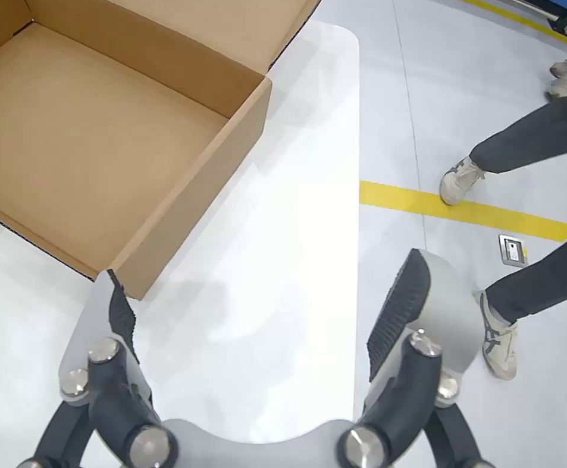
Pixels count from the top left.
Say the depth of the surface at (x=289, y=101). Close to 12.7 inches.
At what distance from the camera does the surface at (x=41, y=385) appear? 7.5 inches.
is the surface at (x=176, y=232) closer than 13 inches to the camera Yes.
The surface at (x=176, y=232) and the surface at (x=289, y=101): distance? ~8.0 inches
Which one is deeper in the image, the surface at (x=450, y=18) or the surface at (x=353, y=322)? The surface at (x=450, y=18), by depth.
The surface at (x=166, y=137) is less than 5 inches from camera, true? No.
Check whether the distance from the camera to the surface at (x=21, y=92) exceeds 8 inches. Yes.
